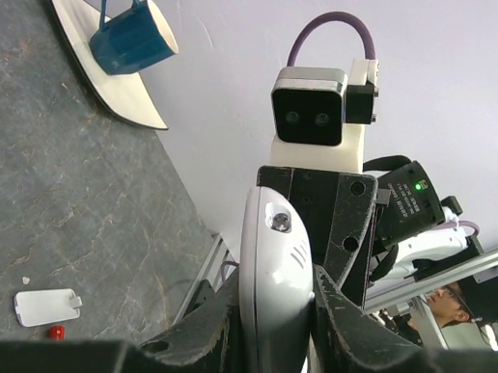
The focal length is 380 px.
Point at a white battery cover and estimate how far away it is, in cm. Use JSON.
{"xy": [46, 306], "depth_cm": 30.8}
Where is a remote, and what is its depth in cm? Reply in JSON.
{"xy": [275, 273], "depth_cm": 9.3}
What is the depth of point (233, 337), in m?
0.089
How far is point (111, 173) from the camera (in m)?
0.499
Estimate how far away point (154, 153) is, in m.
0.672
